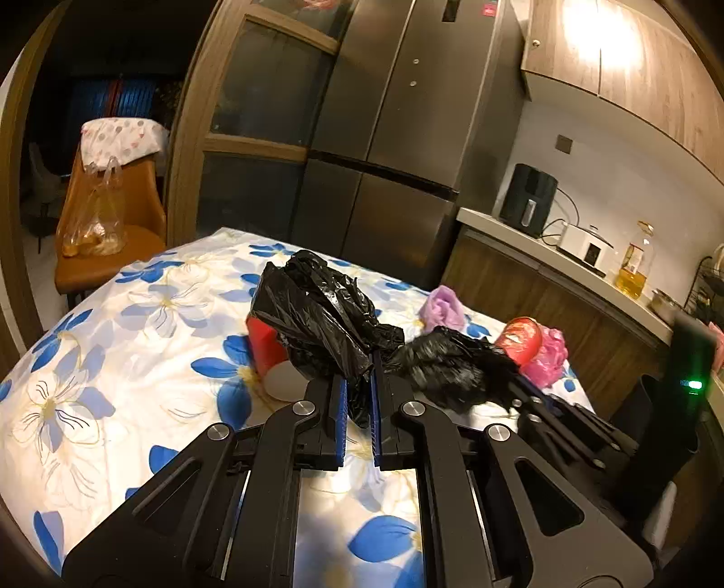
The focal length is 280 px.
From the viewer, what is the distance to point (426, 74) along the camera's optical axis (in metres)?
0.725

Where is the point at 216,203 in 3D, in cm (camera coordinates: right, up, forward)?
(-58.8, 34.9, 99.7)

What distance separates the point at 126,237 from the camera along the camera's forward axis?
2.187 feet

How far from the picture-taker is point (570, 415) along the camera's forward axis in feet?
0.429

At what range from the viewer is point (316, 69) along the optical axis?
3.262 ft

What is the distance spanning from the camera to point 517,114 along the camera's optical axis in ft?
3.305

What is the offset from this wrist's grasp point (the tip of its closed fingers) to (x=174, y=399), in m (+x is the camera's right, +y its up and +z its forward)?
(-0.137, -0.048, 0.029)

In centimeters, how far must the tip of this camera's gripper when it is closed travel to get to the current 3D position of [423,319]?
26.3

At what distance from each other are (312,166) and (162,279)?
101.4 centimetres

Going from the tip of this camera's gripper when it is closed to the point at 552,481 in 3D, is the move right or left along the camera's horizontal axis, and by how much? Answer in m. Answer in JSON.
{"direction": "right", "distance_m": 0.048}

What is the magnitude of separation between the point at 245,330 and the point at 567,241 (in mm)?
1191

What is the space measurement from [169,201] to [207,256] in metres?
0.697

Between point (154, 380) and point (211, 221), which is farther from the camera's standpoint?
point (211, 221)

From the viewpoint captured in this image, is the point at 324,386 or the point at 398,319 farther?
the point at 398,319

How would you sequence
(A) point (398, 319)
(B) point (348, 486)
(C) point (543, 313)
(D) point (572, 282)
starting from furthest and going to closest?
1. (C) point (543, 313)
2. (D) point (572, 282)
3. (A) point (398, 319)
4. (B) point (348, 486)

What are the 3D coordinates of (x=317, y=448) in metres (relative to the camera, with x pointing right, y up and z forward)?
(-0.011, -0.044, 0.066)

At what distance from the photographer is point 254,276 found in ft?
1.207

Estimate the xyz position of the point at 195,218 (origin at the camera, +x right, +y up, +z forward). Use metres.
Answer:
(-0.654, 0.278, 0.942)

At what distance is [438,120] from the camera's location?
0.754m

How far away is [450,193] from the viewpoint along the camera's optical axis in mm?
821

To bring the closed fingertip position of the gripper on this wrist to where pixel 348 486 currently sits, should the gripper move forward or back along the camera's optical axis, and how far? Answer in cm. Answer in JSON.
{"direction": "forward", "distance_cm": 2.2}

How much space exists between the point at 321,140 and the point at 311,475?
48.22 inches

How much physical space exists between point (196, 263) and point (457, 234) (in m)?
0.887

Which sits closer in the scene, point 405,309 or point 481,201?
point 405,309

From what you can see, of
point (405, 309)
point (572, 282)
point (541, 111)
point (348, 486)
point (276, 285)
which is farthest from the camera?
point (541, 111)

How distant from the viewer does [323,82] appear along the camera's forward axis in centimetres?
107.2
